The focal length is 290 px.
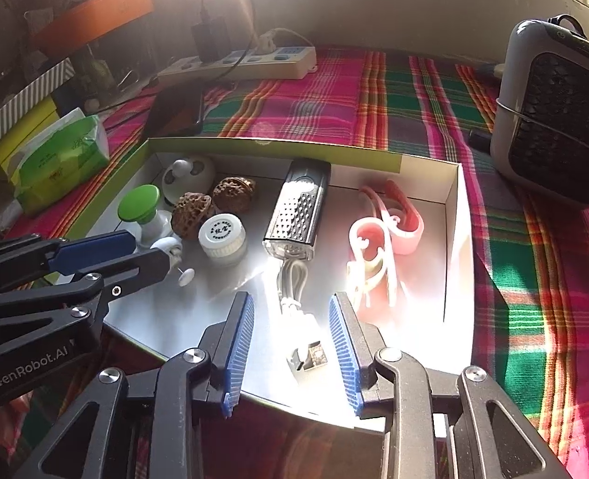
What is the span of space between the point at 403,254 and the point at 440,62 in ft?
1.223

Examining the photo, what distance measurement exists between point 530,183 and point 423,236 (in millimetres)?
110

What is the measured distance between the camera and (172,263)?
15.6 cm

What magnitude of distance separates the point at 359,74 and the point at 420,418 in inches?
14.74

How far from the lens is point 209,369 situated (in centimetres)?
7.6

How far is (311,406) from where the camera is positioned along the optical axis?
11.6 cm

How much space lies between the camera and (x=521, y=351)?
110mm

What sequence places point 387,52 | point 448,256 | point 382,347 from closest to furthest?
point 382,347
point 448,256
point 387,52

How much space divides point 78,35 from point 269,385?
55.6 centimetres

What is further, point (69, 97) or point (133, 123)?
point (69, 97)

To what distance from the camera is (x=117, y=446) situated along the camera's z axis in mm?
46

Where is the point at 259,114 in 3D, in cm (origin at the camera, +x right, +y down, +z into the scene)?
(-3.5, -12.8, 27.4)

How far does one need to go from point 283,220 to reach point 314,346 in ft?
0.221

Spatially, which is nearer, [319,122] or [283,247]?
[283,247]

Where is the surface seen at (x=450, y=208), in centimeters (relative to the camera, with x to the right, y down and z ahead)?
(9.5, -1.8, 15.6)

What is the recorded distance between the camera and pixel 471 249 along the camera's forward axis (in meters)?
0.112

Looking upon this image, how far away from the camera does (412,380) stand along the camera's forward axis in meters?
0.068

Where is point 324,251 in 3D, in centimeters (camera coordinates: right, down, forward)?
(1.7, 0.7, 16.5)

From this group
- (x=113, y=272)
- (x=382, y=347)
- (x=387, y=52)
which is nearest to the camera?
(x=382, y=347)

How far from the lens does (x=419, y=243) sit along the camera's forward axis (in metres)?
0.159

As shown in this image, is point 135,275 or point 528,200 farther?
point 528,200

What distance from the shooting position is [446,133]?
0.225 m

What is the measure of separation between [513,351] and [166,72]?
533mm
